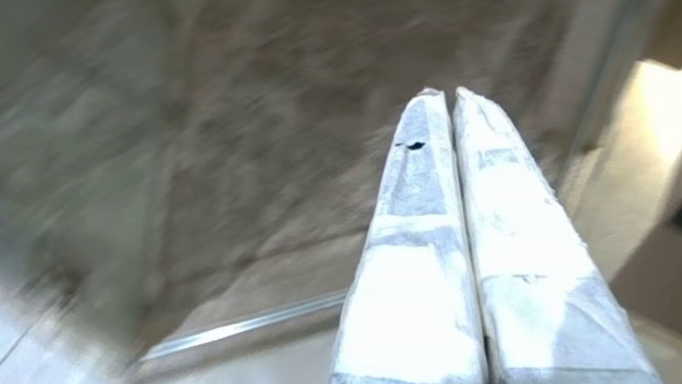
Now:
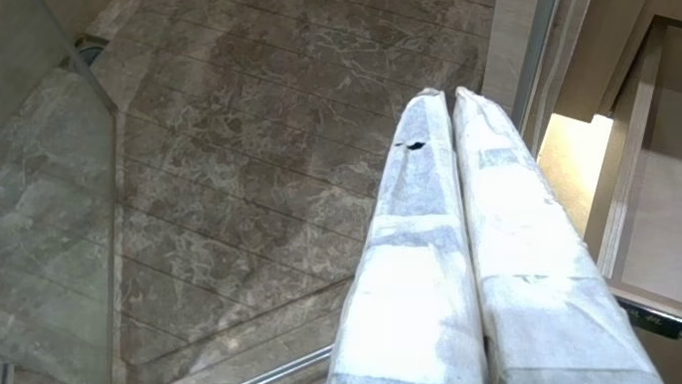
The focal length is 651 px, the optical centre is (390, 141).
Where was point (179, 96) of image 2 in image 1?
[242, 21]
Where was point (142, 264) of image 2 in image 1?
[187, 181]
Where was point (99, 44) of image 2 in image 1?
out of view
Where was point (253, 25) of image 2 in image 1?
out of view
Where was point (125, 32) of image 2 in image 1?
out of view
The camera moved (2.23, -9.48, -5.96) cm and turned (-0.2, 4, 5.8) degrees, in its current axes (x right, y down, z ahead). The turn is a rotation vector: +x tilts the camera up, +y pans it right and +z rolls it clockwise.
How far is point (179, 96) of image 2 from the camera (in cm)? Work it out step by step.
Same point in image 1: (242, 21)
Lens distortion: small
Corrected for the turn = (242, 21) rotated by (0.2, -4, -5.8) degrees = (181, 35)
Disparity in y = 35 − 96 = -61 px
Pixels from centre = 35 − 141 = -106 px
Depth = (focal length × move down − pixels from centre × move ahead) ÷ disparity = (651 × (-9.48) − (-106) × (-5.96)) ÷ (-61) = (-6171.48 − 631.76) ÷ (-61) = -6803.24 ÷ (-61) = 111.5 cm
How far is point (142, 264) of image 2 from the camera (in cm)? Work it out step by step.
Same point in image 1: (187, 181)
Lens distortion: small
Corrected for the turn = (187, 181) rotated by (0.2, -4, -5.8) degrees = (141, 203)
Disparity in y = 203 − 264 = -61 px
Pixels from centre = 203 − 141 = 62 px
Depth = (focal length × move down − pixels from centre × move ahead) ÷ disparity = (651 × (-9.48) − 62 × (-5.96)) ÷ (-61) = (-6171.48 − (-369.52)) ÷ (-61) = -5801.96 ÷ (-61) = 95.1 cm
